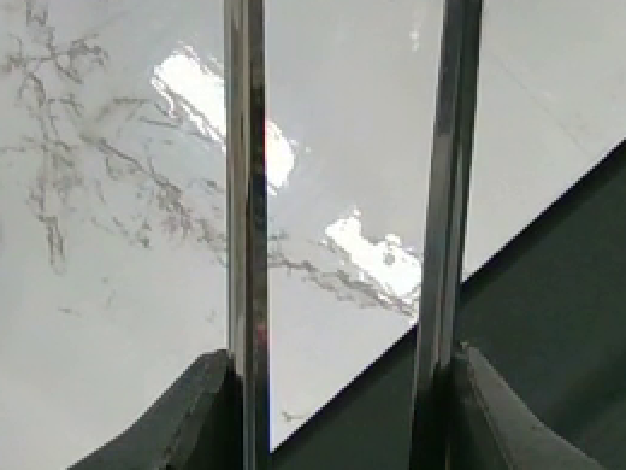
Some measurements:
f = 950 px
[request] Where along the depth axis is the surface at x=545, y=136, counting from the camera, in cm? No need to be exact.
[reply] roughly 27 centimeters
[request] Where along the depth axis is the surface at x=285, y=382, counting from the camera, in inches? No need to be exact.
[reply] roughly 12 inches
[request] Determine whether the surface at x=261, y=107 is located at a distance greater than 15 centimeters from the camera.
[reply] yes
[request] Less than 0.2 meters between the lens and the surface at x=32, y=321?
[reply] no
